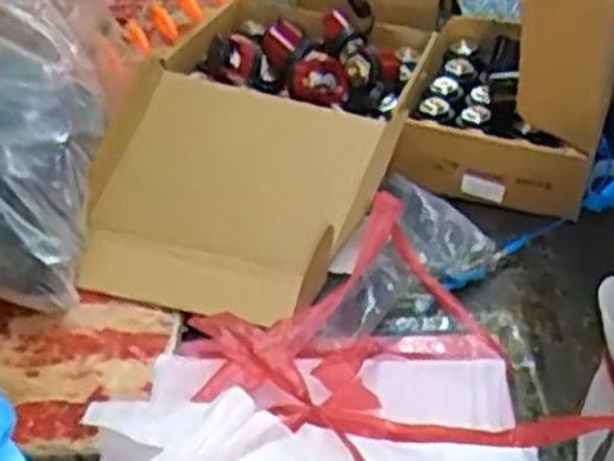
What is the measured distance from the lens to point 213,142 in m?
1.01

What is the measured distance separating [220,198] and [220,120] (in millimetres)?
84

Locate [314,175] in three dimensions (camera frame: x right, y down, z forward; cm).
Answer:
(1.0, -5.5, 97.1)

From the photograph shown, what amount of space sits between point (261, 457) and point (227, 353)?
12.2cm

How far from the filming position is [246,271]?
82.1 centimetres

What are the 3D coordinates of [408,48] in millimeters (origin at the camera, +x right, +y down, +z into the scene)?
(119, -209, 1087)

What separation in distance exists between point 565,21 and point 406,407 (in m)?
0.38

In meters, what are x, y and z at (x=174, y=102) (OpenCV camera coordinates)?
(-0.136, -0.132, 1.007)

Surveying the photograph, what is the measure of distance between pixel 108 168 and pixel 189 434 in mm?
516

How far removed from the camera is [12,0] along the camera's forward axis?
2.880ft

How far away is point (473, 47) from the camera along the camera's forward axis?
1.08 meters

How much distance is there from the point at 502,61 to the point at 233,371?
0.50 m

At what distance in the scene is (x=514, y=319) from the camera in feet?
2.56

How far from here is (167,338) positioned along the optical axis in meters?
0.75

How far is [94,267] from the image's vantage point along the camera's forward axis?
2.889 feet

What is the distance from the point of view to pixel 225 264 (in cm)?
83.2

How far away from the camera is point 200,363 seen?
0.70m
